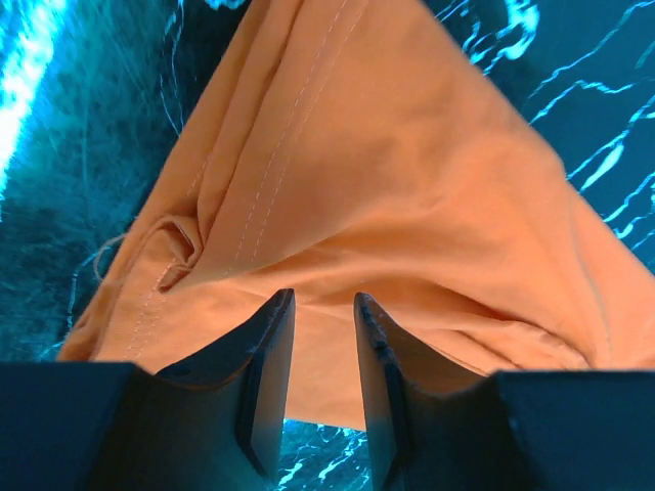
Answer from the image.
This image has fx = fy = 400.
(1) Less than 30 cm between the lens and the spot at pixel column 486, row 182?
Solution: Yes.
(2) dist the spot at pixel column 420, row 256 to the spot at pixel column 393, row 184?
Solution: 45 mm.
